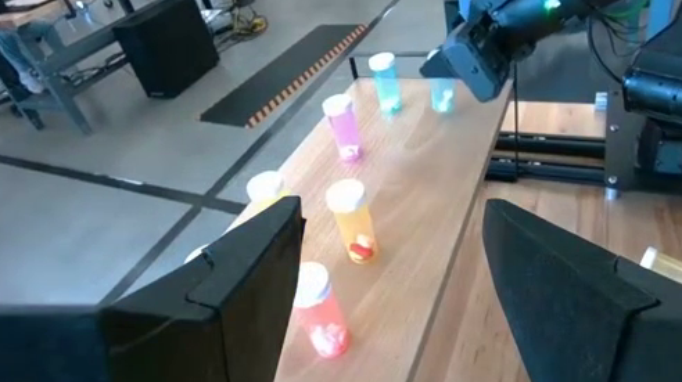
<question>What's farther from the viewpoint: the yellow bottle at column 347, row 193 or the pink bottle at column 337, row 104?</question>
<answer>The pink bottle sits farther back.</answer>
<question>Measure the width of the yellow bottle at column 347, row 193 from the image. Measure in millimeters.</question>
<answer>My estimate is 24 millimeters.</answer>
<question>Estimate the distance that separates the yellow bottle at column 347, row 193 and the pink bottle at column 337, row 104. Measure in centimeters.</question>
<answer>12.9 centimeters or so.</answer>
